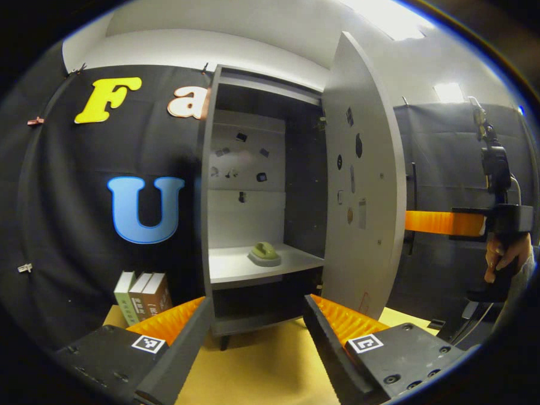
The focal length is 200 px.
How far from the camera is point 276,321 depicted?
0.468 metres

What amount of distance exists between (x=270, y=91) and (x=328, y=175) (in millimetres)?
347

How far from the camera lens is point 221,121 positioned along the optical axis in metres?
0.709

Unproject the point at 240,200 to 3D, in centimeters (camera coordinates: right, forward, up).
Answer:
(-11.4, 74.0, 1.0)

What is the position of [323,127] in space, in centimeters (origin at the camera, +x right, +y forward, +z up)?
(18.1, 58.1, 28.6)

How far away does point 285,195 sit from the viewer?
32.26 inches

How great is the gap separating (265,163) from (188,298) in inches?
31.37

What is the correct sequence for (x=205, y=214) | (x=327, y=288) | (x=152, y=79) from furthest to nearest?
1. (x=152, y=79)
2. (x=327, y=288)
3. (x=205, y=214)

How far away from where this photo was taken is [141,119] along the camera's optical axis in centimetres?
63.2

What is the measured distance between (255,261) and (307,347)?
38.5cm

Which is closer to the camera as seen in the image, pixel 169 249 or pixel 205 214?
pixel 205 214

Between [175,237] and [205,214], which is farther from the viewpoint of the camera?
[175,237]

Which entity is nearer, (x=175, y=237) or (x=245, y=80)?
(x=245, y=80)

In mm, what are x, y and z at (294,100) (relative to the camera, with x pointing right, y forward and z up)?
(86, 560, 391)

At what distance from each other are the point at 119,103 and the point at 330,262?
1095mm

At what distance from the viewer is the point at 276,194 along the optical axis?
0.803 meters

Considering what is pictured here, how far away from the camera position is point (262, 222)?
77.7cm

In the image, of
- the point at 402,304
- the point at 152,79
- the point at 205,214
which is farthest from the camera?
the point at 402,304

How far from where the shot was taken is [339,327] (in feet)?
0.290

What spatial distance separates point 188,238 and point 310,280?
54.4 centimetres

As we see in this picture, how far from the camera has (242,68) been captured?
43.5 centimetres

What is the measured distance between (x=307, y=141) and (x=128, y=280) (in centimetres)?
79.9

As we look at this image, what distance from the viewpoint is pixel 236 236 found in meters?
0.732
